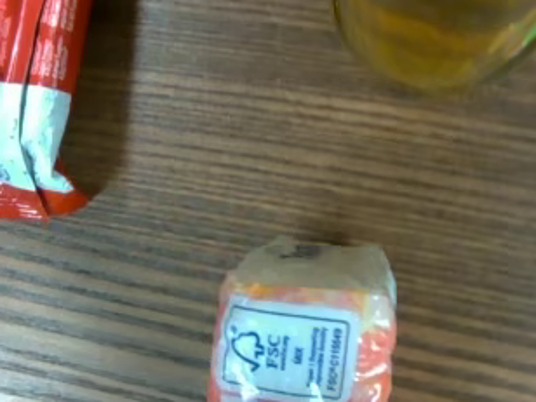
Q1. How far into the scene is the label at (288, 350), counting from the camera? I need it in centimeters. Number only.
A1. 7.5

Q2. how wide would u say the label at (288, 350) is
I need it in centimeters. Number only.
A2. 1.3

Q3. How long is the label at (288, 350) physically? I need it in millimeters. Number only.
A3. 18

